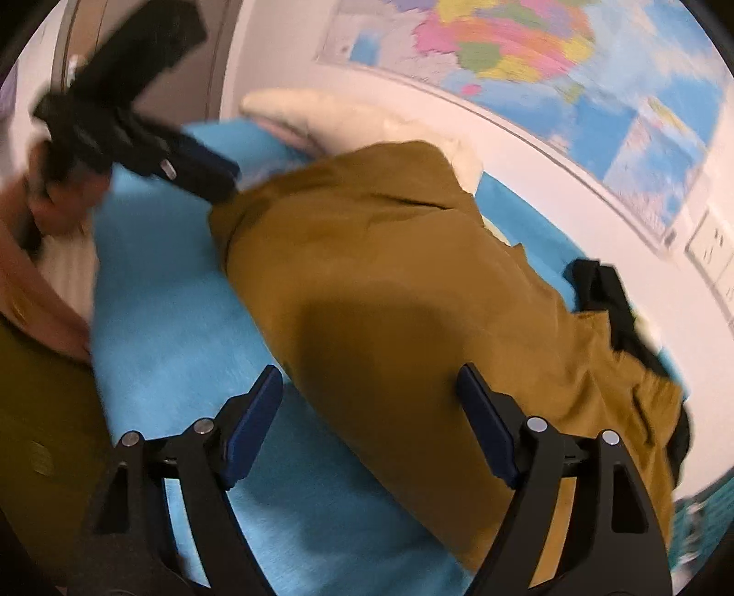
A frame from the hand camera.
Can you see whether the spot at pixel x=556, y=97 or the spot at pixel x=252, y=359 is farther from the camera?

the spot at pixel x=556, y=97

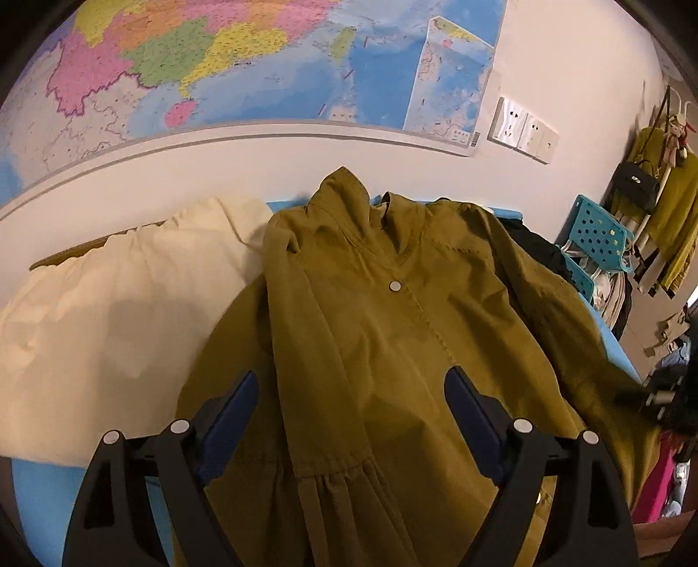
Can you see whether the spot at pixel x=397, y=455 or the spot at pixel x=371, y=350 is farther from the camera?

the spot at pixel x=371, y=350

